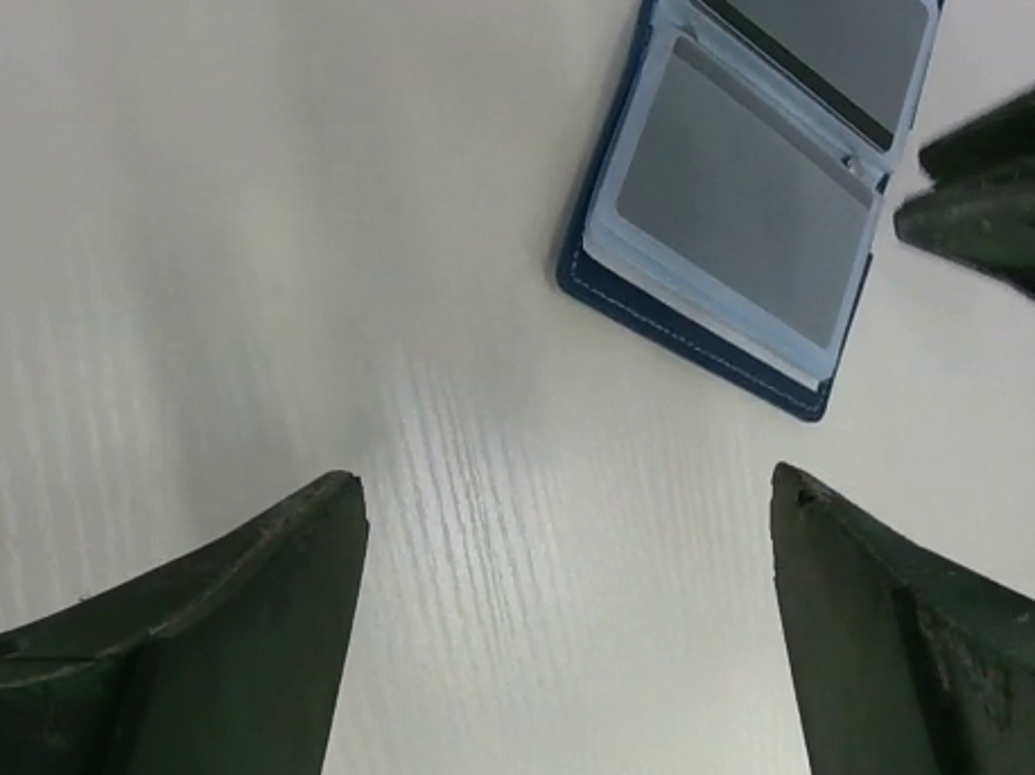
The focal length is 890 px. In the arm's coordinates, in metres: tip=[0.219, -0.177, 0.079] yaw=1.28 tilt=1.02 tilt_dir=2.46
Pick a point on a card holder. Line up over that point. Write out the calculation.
Card holder: pixel (719, 231)
Where the gripper would land: (419, 470)
Error right in the image ~ 0.081 m
Error up in the image ~ 0.062 m
Image right, in the arm's axes = (cos(yaw), sin(yaw)) = (cos(1.28), sin(1.28)) = (0.287, 0.958)
Image up, in the arm's axes = (-sin(yaw), cos(yaw)) = (-0.958, 0.287)
Move = error right * image right + error up * image up = 0.081 * (0.287, 0.958) + 0.062 * (-0.958, 0.287) = (-0.036, 0.095) m
New position = tip + move = (0.219, -0.177) + (-0.036, 0.095) = (0.183, -0.082) m
Distance to move = sqrt((-0.036)**2 + 0.095**2) = 0.102 m
Already lined up (within 0.02 m)? 0.102 >= 0.02, so no
